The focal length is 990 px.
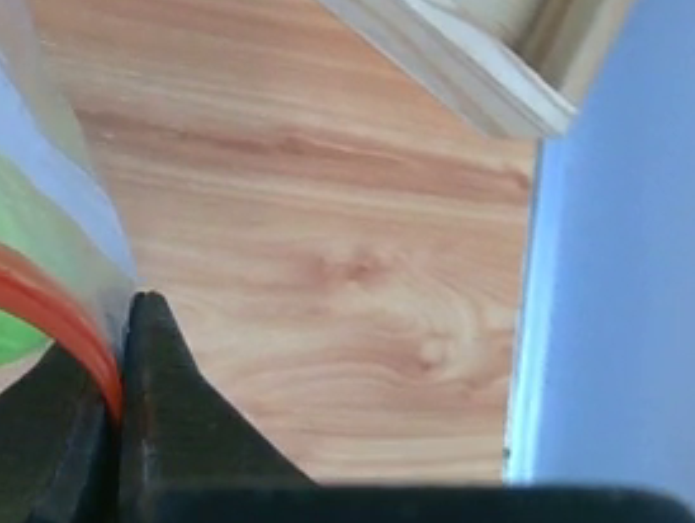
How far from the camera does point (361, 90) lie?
0.47 m

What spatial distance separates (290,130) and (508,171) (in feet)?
0.43

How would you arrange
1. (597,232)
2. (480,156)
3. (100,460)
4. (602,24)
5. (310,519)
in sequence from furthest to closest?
1. (597,232)
2. (480,156)
3. (602,24)
4. (100,460)
5. (310,519)

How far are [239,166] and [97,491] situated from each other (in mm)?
372

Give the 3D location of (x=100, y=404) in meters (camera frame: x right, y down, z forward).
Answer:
(-0.025, 0.015, 0.099)

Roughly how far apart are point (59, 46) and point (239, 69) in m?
0.08

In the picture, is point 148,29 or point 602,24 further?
point 602,24

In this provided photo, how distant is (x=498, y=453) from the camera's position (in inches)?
21.35

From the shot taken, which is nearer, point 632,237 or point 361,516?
point 361,516

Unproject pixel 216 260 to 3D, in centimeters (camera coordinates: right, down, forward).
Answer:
(-5.9, -0.1, 44.0)

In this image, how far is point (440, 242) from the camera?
19.98 inches

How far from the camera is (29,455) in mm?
83

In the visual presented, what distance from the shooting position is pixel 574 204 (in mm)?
556

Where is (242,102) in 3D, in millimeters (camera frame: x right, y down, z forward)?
(-47, -71, 439)

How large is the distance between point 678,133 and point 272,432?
0.841ft

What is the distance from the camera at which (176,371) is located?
108 mm

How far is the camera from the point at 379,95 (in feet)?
1.57

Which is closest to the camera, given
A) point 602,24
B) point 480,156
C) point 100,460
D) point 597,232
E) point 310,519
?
point 310,519

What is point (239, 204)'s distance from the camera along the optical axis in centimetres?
44.4

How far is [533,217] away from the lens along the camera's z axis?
54.1 cm

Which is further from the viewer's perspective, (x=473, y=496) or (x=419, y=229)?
(x=419, y=229)

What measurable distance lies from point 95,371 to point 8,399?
0.01 metres
